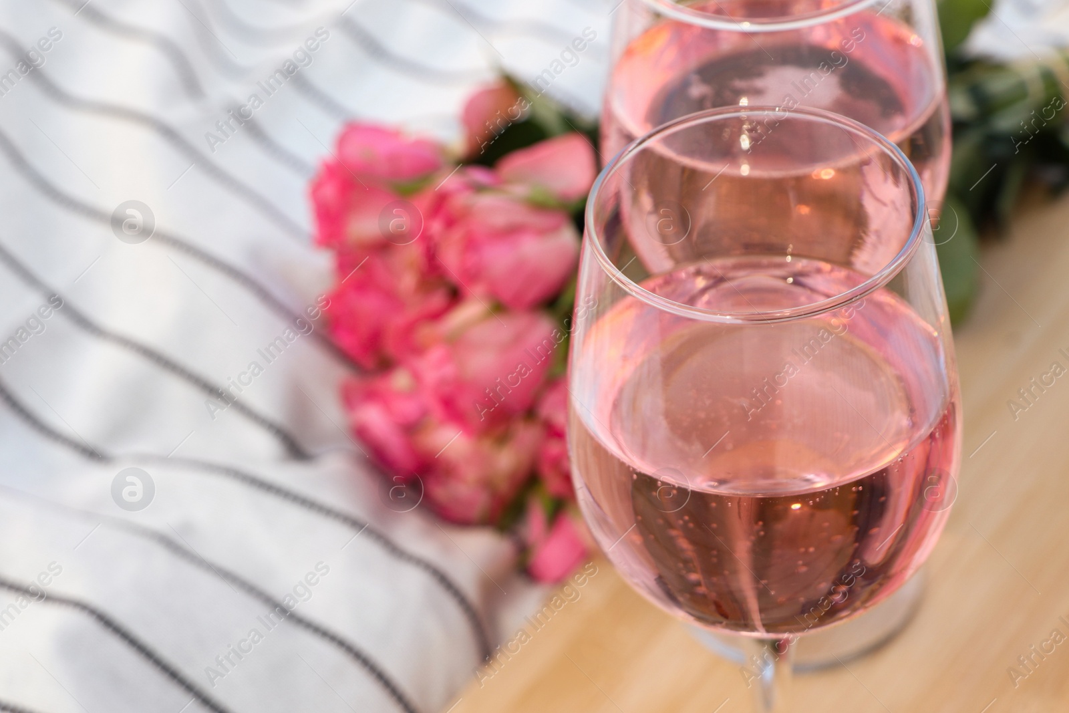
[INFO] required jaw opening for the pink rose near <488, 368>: 0.040m
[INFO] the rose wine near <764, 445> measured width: 0.078m
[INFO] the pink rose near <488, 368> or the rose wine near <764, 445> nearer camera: the rose wine
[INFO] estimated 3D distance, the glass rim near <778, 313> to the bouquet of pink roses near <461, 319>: 0.176m
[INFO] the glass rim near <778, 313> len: 0.066m
